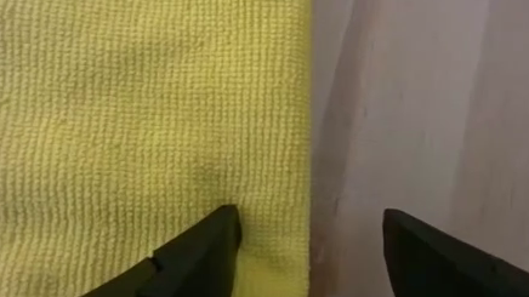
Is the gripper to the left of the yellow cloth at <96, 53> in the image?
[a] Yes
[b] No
[b]
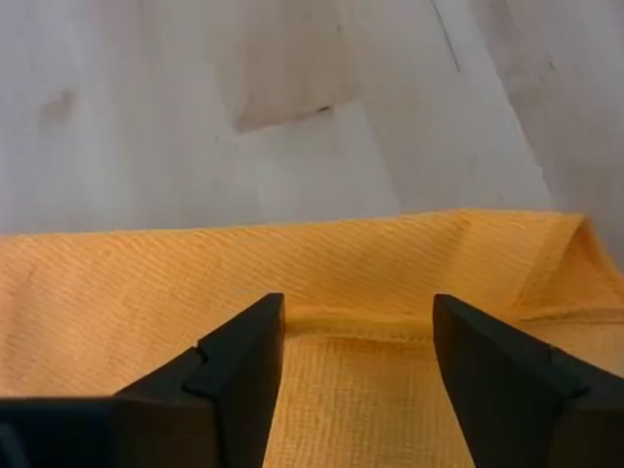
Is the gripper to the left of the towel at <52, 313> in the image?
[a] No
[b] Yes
[a]
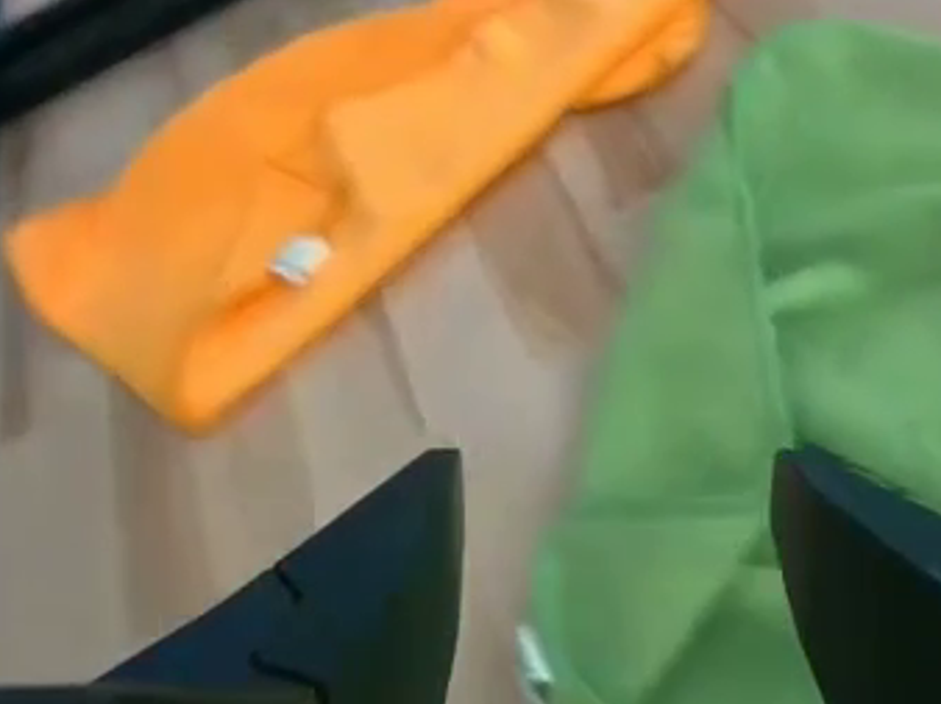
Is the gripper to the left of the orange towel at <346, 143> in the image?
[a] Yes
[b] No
[b]
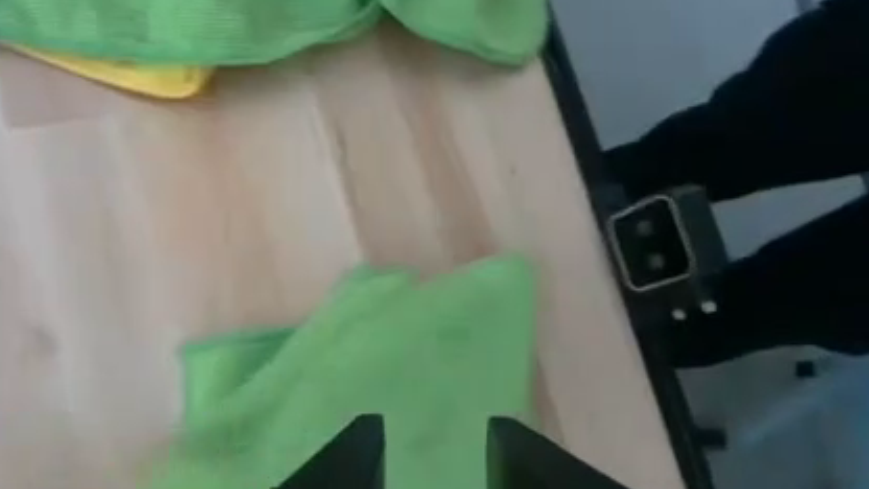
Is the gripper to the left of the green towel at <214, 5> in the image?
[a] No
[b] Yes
[a]
